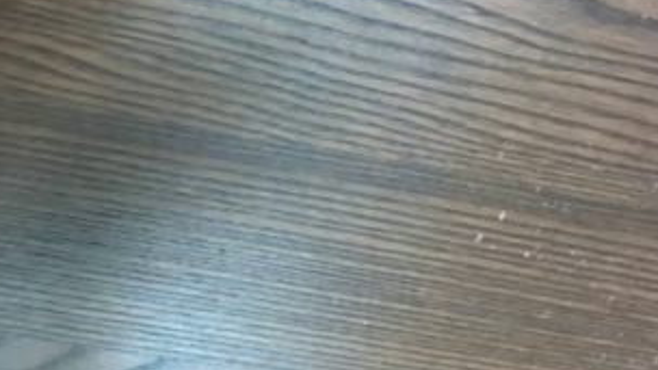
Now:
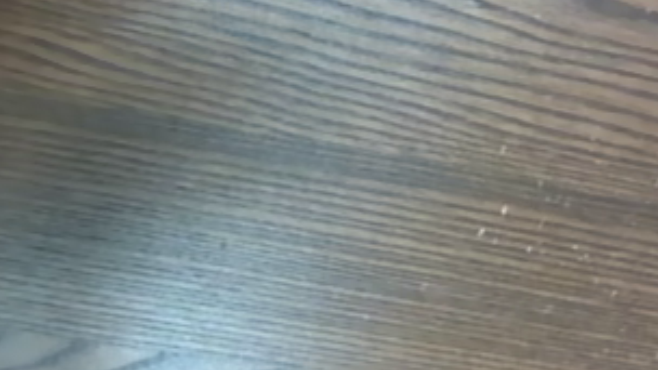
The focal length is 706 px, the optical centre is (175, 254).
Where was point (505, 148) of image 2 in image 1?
[503, 154]
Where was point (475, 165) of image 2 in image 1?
[472, 171]
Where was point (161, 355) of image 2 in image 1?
[160, 361]
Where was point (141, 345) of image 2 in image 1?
[140, 350]
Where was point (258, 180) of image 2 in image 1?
[256, 186]
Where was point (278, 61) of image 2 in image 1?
[276, 68]
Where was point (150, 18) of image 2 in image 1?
[148, 25]
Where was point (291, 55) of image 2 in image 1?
[289, 61]
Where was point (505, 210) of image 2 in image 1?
[503, 216]
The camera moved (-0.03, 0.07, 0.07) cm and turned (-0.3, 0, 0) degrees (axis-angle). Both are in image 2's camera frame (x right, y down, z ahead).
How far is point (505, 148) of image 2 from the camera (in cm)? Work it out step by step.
In image 1: (503, 154)
Lens distortion: small
Without the rotation = (503, 154) rotated by (0.3, 0, 0) degrees = (503, 150)
Shift in x = 503 - 505 = -2 px, too small to triangulate
Depth by eye: about 23.8 cm
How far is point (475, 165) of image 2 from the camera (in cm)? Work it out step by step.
In image 1: (472, 171)
Lens distortion: small
Without the rotation = (472, 171) rotated by (0.3, 0, 0) degrees = (472, 167)
Shift in x = 472 - 475 = -3 px, too small to triangulate
Depth by eye: about 24.1 cm
